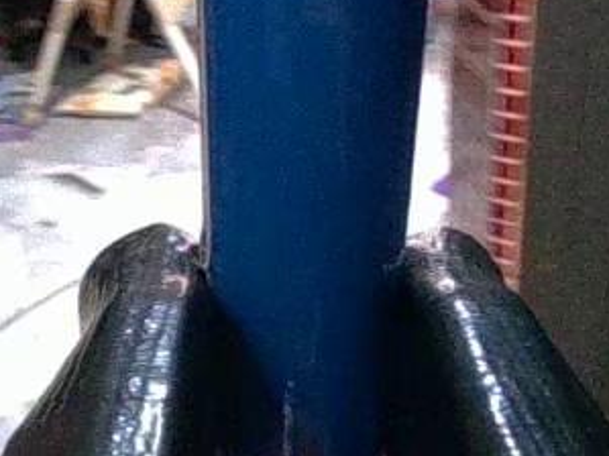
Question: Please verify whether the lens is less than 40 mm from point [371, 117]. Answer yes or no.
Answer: no

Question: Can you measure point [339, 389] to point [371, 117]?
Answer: 29 mm

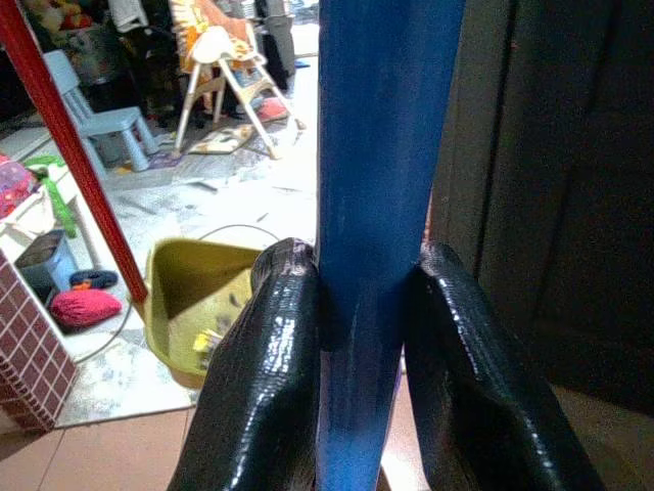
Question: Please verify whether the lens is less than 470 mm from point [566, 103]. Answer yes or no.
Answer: no

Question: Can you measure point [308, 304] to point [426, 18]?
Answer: 49 mm

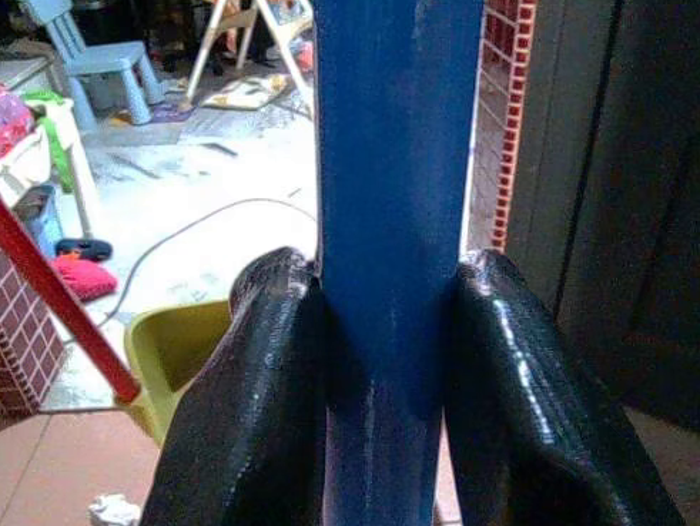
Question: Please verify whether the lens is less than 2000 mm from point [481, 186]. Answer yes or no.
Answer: yes

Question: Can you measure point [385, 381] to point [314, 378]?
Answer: 18 mm

